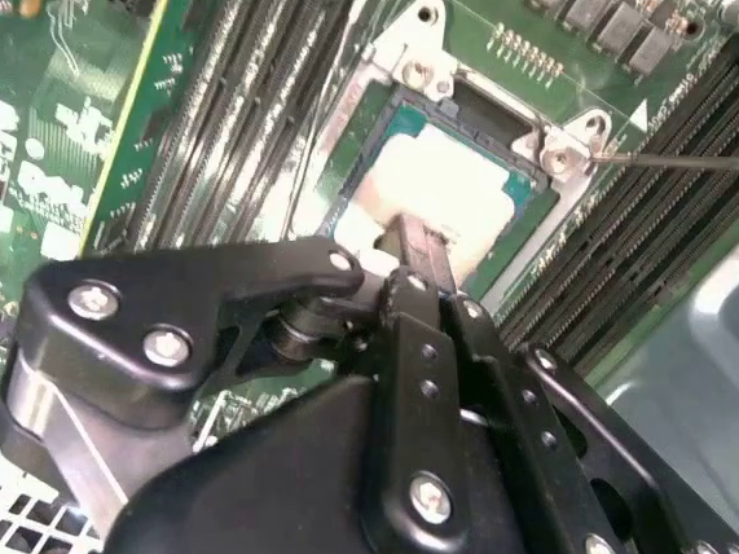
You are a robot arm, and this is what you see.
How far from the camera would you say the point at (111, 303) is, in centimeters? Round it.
7
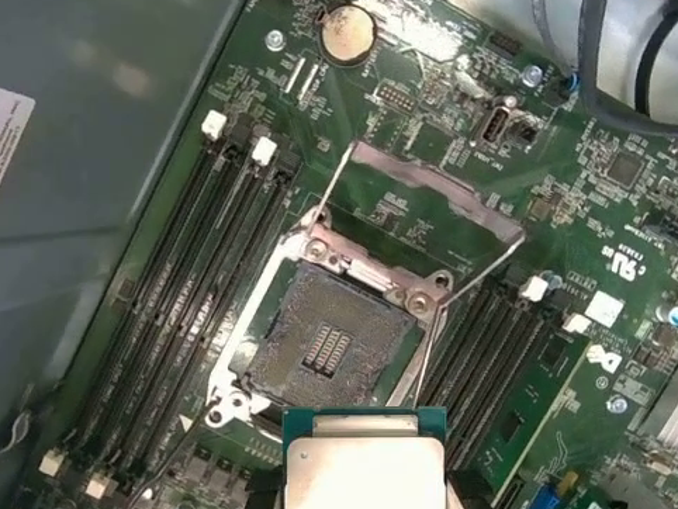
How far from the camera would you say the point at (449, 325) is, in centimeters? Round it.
23
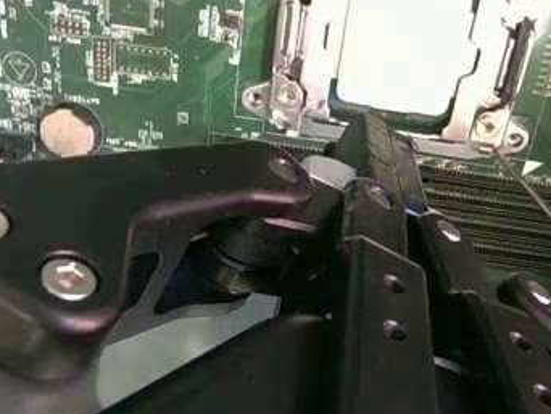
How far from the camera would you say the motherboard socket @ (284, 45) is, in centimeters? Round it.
21
